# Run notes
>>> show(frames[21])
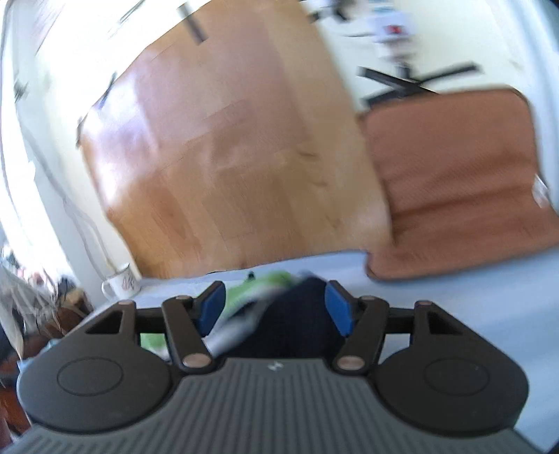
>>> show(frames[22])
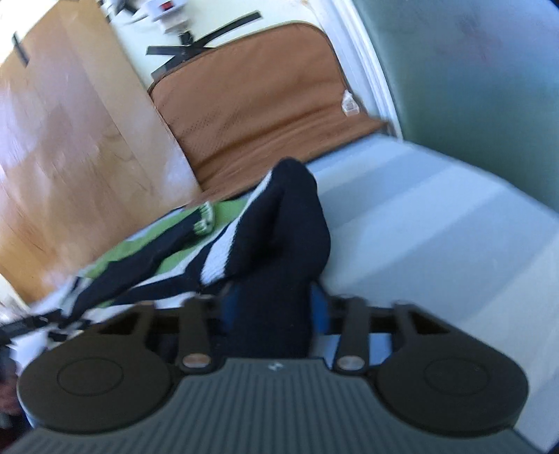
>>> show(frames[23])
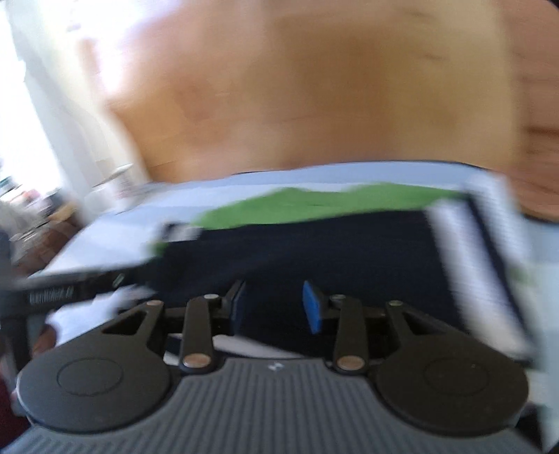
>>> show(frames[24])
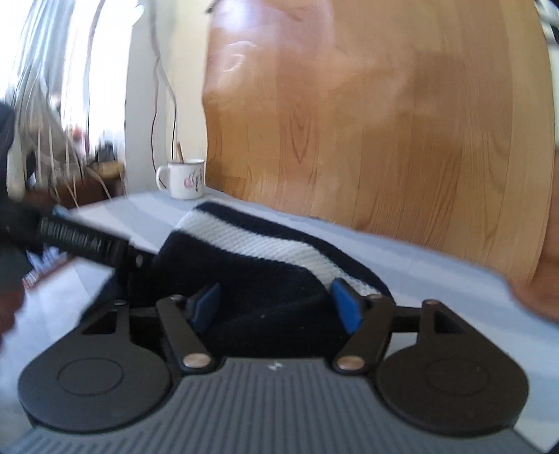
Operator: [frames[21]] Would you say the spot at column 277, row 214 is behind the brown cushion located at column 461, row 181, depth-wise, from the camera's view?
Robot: Yes.
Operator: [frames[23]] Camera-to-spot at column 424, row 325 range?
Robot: 0.07 m.
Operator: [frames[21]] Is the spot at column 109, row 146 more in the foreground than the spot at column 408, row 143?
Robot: No.
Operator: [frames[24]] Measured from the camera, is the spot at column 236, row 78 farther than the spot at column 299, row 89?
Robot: Yes.
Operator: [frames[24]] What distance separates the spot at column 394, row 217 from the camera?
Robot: 0.34 m.
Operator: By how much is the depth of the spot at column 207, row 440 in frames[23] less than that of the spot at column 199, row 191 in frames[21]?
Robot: 0.42 m.
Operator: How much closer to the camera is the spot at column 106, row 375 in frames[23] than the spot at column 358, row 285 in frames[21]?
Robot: 0.23 m.
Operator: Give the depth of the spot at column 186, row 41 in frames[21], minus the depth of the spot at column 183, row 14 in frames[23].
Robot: 0.14 m.
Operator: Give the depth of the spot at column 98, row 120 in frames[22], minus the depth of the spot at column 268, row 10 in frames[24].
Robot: -0.05 m.
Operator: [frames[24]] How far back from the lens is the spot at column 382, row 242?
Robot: 0.35 m.
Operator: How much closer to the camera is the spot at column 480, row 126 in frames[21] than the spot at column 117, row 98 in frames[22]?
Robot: 0.06 m.
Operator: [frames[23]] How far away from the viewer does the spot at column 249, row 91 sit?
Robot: 0.26 m.
